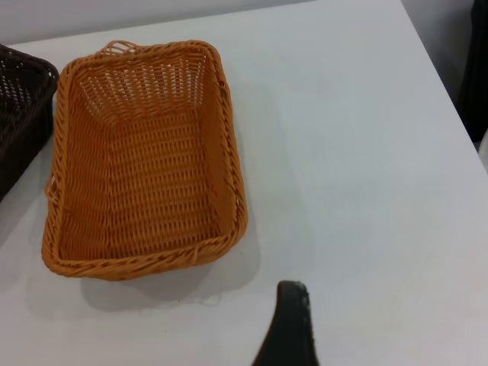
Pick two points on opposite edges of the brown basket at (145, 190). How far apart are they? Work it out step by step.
True size: about 19.0 cm
Opposite edges: (53, 160), (238, 160)
Apparent size = 238 - 53 = 185 px
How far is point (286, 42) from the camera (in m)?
0.624
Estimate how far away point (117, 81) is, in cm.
56.8
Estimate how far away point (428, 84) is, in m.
0.581
